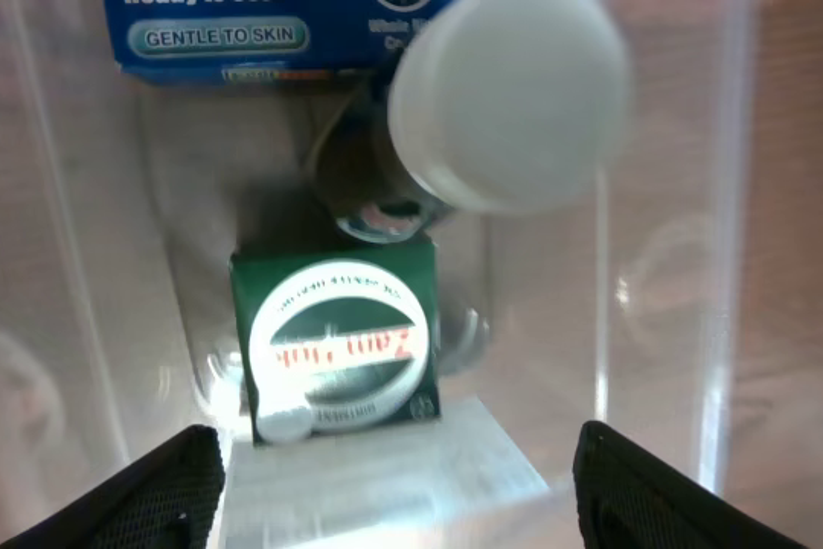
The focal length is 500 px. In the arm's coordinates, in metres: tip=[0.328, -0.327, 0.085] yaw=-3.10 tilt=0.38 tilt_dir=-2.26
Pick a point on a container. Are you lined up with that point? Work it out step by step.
Container: at (89, 180)
Going straight down, the gripper lands at: (335, 354)
Gap right in the picture: about -0.073 m
Gap up in the picture: about 0.051 m
Picture right, in the arm's axes = (cos(yaw), sin(yaw)) = (cos(-3.10), sin(-3.10)) = (-0.999, -0.042)
Picture up, in the arm's axes = (-sin(yaw), cos(yaw)) = (0.042, -0.999)
Move = gap right * picture right + gap up * picture up = -0.073 * (-0.999, -0.042) + 0.051 * (0.042, -0.999) = (0.075, -0.048) m
Goal = tip + move = (0.328, -0.327) + (0.075, -0.048) = (0.403, -0.375) m
Distance to move = sqrt(0.075^2 + (-0.048)^2) = 0.089 m
Lined up (within 0.02 m)? 0.089 >= 0.02, so no
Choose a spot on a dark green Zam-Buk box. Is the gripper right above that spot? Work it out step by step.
Dark green Zam-Buk box: at (337, 310)
Going straight down, the gripper lands at: (335, 354)
Gap right in the picture: about 0.001 m
Gap up in the picture: about 0.014 m
Picture right, in the arm's axes = (cos(yaw), sin(yaw)) = (cos(-3.10), sin(-3.10)) = (-0.999, -0.042)
Picture up, in the arm's axes = (-sin(yaw), cos(yaw)) = (0.042, -0.999)
Move = gap right * picture right + gap up * picture up = 0.001 * (-0.999, -0.042) + 0.014 * (0.042, -0.999) = (0.000, -0.014) m
Goal = tip + move = (0.328, -0.327) + (0.000, -0.014) = (0.328, -0.341) m
Distance to move = sqrt(0.000^2 + (-0.014)^2) = 0.014 m
Lined up (within 0.02 m)? 0.014 < 0.02, so yes
